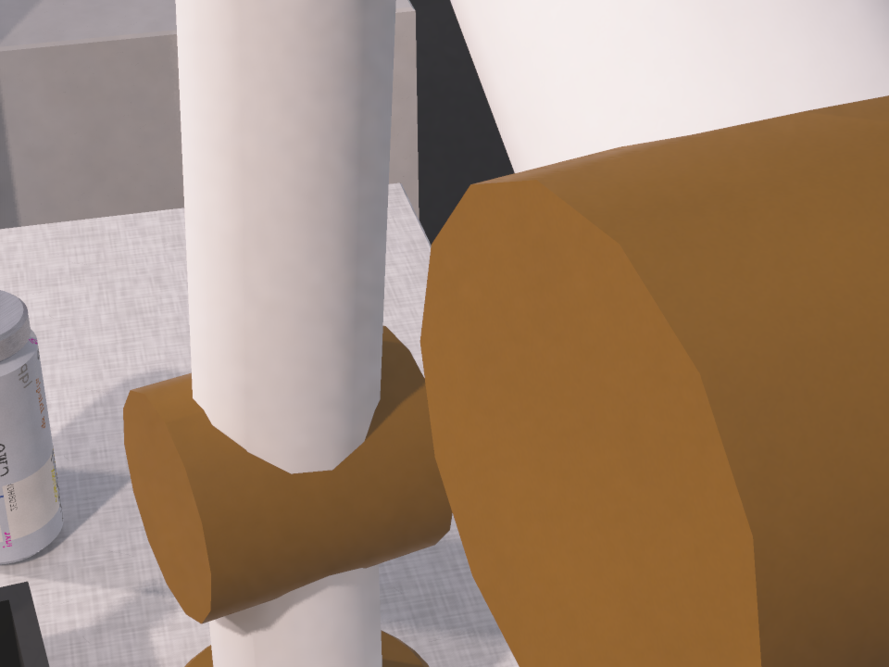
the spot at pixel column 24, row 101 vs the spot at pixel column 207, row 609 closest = The spot at pixel column 207, row 609.
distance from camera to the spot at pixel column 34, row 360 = 92.6 centimetres.
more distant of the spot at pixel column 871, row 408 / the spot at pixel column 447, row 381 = The spot at pixel column 447, row 381.
